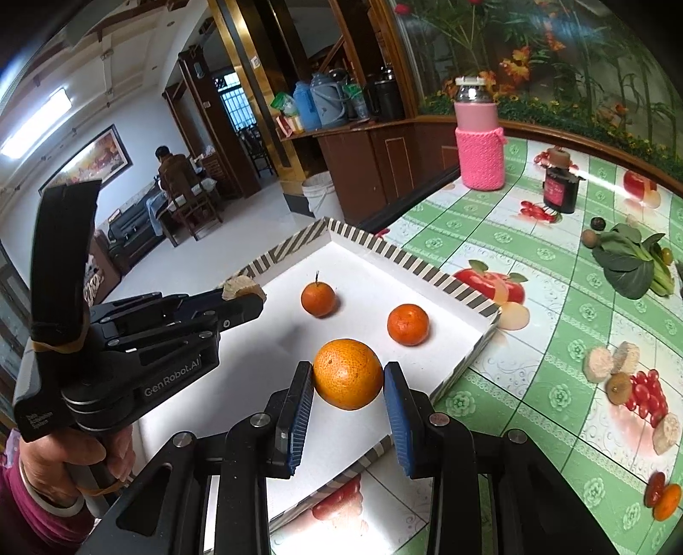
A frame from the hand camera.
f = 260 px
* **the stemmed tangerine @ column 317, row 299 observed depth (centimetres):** 23.1
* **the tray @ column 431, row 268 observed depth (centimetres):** 21.0
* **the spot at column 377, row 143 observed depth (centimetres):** 118.3
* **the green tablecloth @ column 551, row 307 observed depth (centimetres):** 18.8
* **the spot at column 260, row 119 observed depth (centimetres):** 170.7
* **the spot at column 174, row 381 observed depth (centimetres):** 9.7
